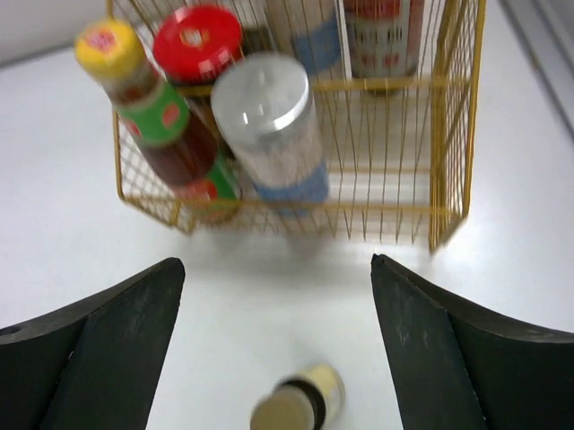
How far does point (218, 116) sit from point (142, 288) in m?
0.119

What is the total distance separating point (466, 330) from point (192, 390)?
0.322 m

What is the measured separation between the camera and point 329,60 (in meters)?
0.321

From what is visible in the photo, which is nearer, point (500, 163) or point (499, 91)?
point (500, 163)

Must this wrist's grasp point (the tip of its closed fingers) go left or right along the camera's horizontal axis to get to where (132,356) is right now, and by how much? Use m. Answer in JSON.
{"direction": "left", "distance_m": 0.040}

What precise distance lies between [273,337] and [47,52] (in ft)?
1.869

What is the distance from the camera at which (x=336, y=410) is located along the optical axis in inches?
11.41

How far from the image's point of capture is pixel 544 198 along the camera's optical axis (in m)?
0.323

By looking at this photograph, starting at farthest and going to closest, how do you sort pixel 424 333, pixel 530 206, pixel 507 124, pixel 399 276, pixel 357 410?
pixel 507 124, pixel 530 206, pixel 357 410, pixel 399 276, pixel 424 333

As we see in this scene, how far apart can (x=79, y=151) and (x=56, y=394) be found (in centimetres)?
47.6

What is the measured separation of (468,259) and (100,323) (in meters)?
0.314

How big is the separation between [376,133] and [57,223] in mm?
394

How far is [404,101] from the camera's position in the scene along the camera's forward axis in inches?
14.46

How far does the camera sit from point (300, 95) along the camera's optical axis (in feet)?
0.629

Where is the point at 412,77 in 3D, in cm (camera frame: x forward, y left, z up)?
(33.9, -11.9, 13.5)

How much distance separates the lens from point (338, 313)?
32.7 centimetres

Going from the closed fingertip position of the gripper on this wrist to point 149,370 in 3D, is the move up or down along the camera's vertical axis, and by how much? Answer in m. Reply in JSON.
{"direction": "down", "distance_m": 0.030}

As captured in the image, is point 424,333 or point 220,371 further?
point 220,371

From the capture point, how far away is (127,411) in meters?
0.098

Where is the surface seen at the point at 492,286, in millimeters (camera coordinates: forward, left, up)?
(307, -178, -60)

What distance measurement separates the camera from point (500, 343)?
0.059 metres

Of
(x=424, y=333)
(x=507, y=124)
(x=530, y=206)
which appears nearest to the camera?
(x=424, y=333)

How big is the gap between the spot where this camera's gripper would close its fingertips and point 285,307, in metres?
0.202

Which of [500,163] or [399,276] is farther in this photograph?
[500,163]

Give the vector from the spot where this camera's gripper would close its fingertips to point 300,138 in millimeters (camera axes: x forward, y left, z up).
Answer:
(57, -12, 65)

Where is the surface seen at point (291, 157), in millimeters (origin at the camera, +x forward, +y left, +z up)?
(217, -2, 37)

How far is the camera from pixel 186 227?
0.390 meters
